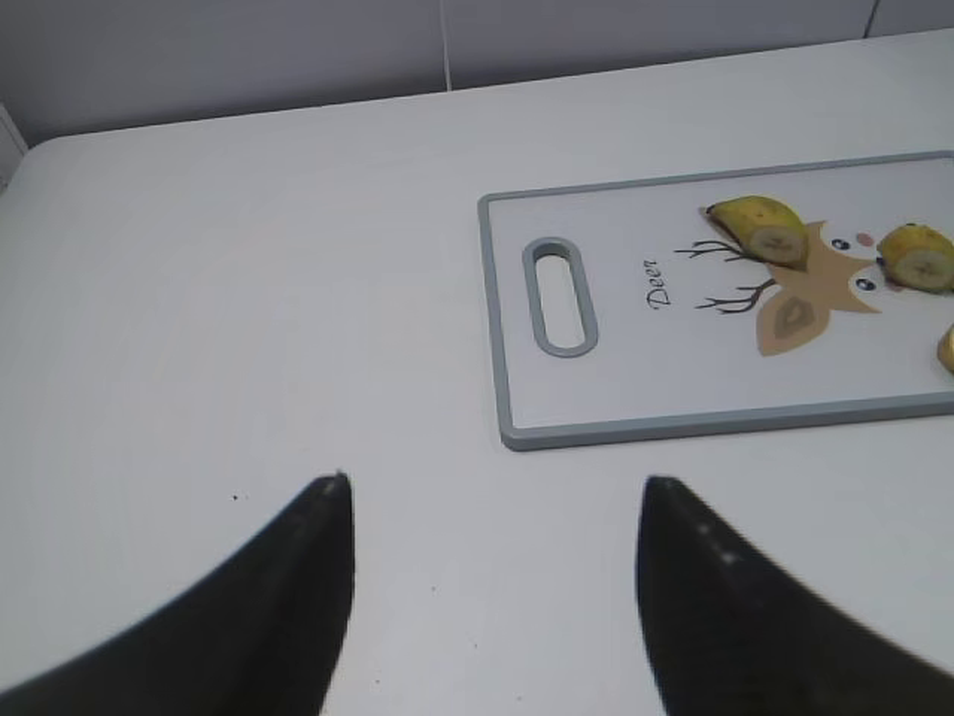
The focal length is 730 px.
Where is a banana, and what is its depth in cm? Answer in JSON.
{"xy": [915, 252], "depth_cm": 45.0}
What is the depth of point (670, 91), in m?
0.652
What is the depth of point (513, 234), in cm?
53.5
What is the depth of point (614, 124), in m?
0.625
